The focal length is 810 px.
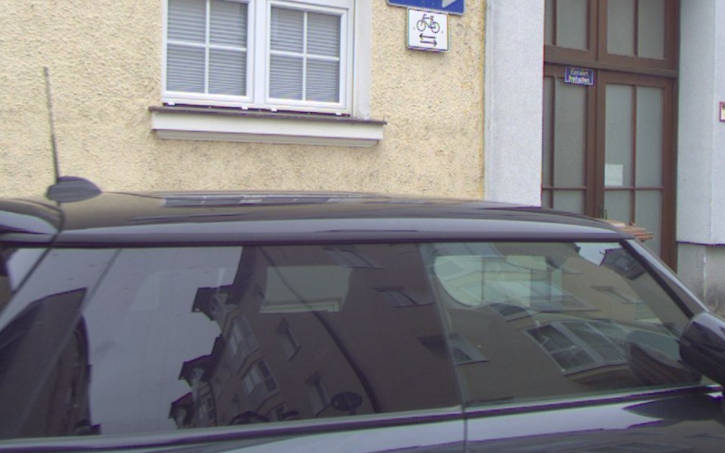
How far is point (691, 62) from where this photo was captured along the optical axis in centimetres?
867

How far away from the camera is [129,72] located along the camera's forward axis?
5.25 m

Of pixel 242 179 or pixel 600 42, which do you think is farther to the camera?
pixel 600 42

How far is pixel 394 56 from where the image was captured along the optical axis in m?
6.47

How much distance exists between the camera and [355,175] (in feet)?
20.6

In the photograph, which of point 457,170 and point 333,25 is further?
point 457,170

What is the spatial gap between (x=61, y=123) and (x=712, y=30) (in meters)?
6.68

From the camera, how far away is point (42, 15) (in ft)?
16.2

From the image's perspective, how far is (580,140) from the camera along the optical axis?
8163mm

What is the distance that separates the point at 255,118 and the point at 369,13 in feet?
4.45

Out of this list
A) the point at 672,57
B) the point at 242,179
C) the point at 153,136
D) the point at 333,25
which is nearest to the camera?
the point at 153,136

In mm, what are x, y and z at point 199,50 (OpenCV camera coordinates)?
(-1199, -1241, 5823)

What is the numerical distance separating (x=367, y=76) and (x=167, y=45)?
159 centimetres

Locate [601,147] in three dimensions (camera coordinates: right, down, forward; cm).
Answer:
(244, -79, 847)

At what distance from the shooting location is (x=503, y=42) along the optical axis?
695 cm

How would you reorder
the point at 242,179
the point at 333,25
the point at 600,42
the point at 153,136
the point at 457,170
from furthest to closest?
1. the point at 600,42
2. the point at 457,170
3. the point at 333,25
4. the point at 242,179
5. the point at 153,136

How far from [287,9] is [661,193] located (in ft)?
15.9

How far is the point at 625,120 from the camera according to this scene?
867 cm

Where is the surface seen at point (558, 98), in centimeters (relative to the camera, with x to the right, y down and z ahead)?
(190, -121, 798)

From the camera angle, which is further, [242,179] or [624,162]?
[624,162]

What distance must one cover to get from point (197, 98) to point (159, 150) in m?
0.56

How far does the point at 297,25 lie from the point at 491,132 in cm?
187

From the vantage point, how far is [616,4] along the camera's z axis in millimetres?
8519
